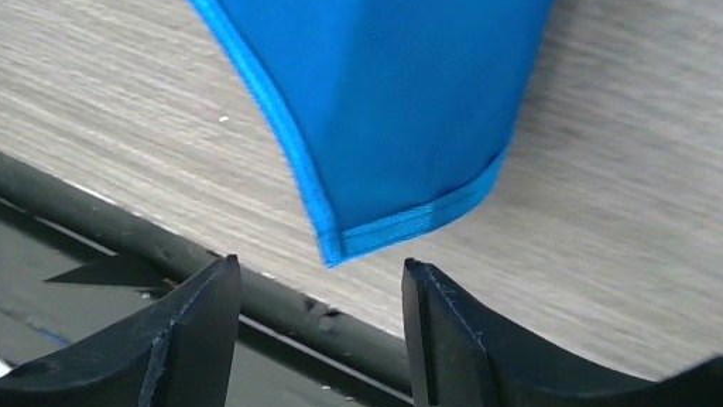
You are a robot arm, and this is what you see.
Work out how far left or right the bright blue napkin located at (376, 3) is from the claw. About 0.014 m right.
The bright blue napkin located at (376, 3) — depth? 0.143 m.
